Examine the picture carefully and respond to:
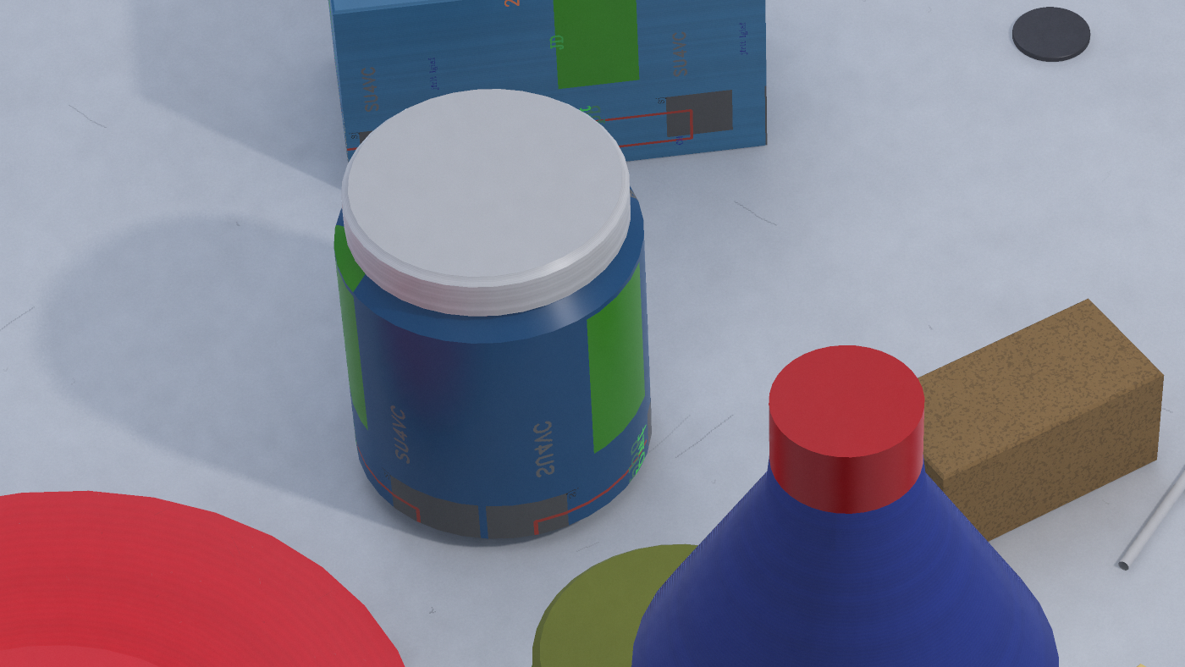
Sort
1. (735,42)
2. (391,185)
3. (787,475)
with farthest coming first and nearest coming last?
(735,42) → (391,185) → (787,475)

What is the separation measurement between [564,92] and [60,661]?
0.25 meters

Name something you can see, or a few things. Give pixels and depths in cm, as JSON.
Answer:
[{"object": "box", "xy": [1040, 418], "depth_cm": 118.6}, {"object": "jar", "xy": [494, 313], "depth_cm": 114.4}]

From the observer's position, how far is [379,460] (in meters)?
1.21

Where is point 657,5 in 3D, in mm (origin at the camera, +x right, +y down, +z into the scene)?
(20, -99, 1277)

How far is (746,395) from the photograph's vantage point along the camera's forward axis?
1.25 meters

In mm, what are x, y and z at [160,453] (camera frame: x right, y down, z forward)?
(-127, 35, 1240)

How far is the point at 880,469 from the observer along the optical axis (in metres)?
0.81

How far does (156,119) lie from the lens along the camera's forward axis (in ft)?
4.41

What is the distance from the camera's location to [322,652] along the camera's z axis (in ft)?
3.83

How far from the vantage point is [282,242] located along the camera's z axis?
51.23 inches

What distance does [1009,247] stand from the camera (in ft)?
4.22

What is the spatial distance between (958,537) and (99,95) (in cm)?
57.5

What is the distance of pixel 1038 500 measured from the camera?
47.37 inches

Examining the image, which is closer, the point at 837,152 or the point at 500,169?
the point at 500,169

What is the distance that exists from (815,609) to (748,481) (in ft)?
1.31

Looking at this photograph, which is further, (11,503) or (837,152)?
(837,152)

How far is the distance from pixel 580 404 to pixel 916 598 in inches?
13.98
